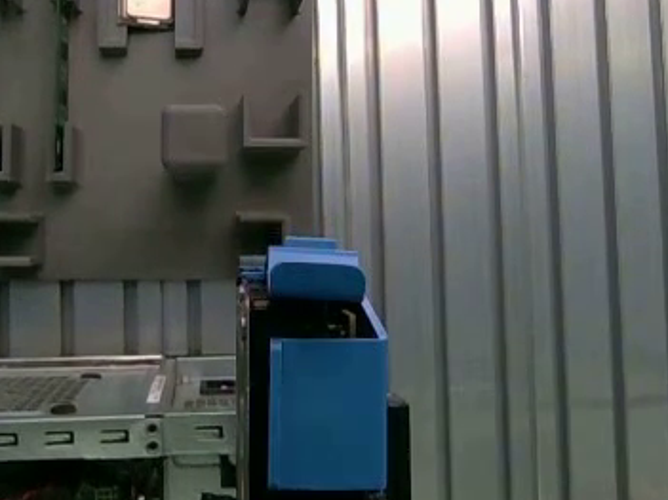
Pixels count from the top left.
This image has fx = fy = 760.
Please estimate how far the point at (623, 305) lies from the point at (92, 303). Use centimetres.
Approximately 34.8 cm
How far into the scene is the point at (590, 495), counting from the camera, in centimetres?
Approximately 51.9 cm
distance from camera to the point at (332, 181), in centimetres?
Approximately 48.9 cm
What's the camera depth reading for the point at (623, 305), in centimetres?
Approximately 52.5 cm
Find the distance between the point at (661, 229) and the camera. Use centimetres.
Approximately 53.0 cm
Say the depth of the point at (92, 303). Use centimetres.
Approximately 45.8 cm
